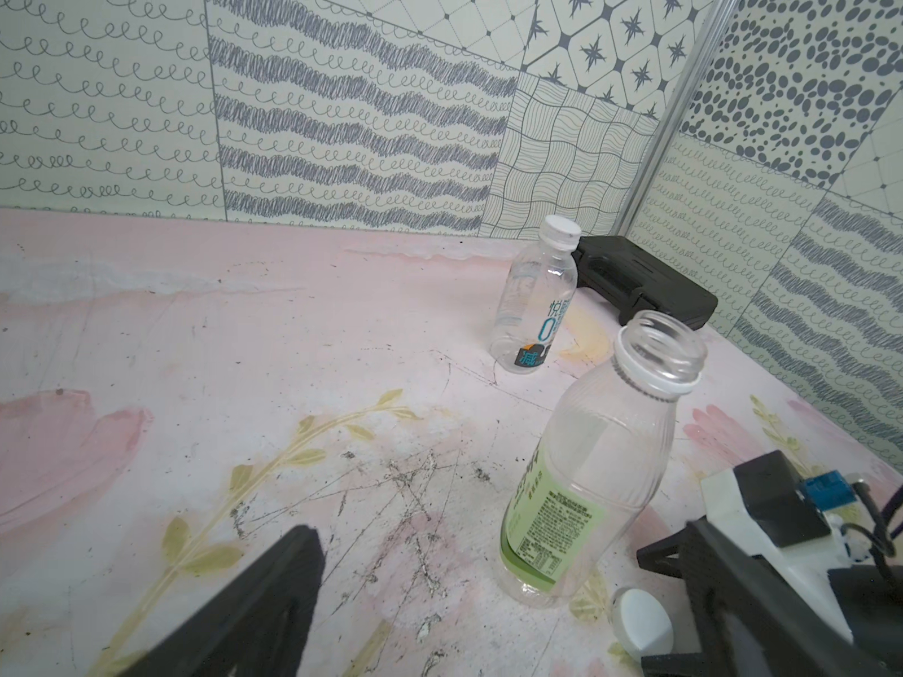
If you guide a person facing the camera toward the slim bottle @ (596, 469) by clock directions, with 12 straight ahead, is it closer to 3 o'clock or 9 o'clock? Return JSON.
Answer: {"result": "9 o'clock"}
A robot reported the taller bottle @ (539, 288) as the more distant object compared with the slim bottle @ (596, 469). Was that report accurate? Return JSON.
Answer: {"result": "yes"}
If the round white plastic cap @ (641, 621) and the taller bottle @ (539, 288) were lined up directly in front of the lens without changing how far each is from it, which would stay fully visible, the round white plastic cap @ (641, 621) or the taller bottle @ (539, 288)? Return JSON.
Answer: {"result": "the round white plastic cap"}
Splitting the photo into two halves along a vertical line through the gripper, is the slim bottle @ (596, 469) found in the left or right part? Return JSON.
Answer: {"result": "right"}
